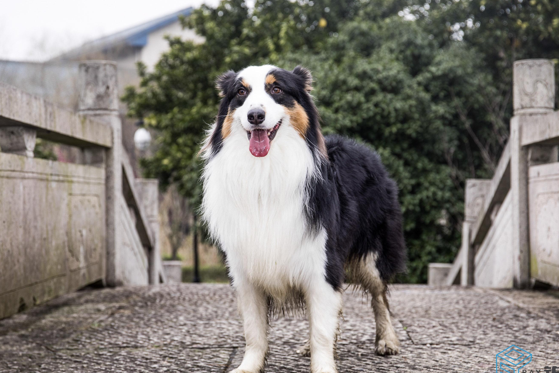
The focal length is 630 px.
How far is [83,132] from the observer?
6.23 m

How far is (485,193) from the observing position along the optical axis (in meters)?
9.19

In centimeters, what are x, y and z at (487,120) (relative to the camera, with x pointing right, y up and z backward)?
(428, 136, -1298)

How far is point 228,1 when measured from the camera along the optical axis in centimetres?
1550

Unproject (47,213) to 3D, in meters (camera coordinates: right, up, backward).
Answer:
(-1.99, -0.23, -5.39)

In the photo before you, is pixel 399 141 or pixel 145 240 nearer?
pixel 145 240

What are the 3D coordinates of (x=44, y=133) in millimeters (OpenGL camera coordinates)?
(-2075, 465, -5557)

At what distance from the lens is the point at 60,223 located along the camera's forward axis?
18.6 feet

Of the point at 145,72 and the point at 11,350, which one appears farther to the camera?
the point at 145,72

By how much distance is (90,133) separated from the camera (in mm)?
6441

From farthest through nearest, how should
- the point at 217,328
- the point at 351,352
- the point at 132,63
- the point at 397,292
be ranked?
1. the point at 132,63
2. the point at 397,292
3. the point at 217,328
4. the point at 351,352

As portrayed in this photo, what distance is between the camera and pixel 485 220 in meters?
8.46

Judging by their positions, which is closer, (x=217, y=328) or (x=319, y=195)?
(x=319, y=195)

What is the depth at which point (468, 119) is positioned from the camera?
13208 mm

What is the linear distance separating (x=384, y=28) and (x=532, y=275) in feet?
26.3

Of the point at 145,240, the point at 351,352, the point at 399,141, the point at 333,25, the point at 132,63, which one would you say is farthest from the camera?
the point at 132,63

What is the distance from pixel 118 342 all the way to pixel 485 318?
2.80 meters

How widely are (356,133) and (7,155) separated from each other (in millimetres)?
8268

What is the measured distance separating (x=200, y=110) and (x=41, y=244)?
8.93m

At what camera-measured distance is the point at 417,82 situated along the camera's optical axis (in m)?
12.6

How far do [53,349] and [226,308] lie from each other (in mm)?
1796

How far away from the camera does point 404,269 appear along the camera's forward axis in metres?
4.39

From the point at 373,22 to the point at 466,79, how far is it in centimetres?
261
